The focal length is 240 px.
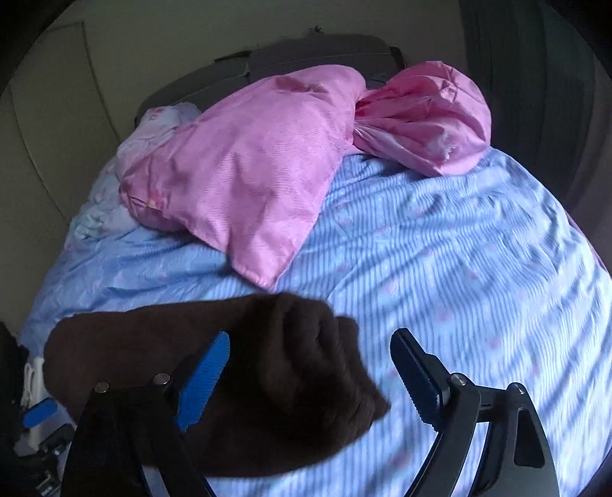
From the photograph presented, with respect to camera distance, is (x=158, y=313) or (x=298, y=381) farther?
(x=158, y=313)

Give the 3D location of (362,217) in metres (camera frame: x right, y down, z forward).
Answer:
(0.069, -0.058, 0.295)

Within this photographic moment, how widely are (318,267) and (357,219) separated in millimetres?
83

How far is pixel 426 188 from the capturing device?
1.014 feet

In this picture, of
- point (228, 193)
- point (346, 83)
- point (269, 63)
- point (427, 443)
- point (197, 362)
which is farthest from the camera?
point (269, 63)

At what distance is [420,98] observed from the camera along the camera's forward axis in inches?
11.66

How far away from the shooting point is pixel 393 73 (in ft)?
3.33

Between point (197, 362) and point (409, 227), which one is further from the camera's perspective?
point (409, 227)

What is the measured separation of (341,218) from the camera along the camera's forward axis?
0.30 meters

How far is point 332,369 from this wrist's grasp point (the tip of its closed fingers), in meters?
0.04

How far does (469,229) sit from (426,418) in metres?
0.29

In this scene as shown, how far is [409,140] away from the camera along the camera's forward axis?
1.122 feet

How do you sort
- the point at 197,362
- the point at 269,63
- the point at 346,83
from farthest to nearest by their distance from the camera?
the point at 269,63, the point at 346,83, the point at 197,362

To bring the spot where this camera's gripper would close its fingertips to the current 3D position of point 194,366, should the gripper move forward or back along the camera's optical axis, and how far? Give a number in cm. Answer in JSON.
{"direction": "back", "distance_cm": 5.1}

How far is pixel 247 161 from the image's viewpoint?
0.886 feet

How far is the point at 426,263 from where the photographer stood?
246 mm

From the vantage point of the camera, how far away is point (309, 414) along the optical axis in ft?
0.43

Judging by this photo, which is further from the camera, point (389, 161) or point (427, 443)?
point (389, 161)

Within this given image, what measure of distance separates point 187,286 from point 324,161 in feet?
0.82

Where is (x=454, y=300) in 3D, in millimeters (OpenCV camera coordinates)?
(152, 40, 210)

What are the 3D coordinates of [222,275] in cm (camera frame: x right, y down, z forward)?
(-10.8, 1.7, 28.0)

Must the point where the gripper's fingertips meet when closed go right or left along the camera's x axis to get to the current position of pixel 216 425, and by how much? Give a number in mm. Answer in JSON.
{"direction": "left", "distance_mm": 83}

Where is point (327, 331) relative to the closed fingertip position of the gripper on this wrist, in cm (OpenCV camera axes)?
(1.2, 1.2, 3.0)

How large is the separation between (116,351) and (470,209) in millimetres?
508

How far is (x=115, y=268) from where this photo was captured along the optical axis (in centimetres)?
32.5

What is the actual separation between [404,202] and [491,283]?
158mm

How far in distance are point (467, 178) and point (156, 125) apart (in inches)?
40.48
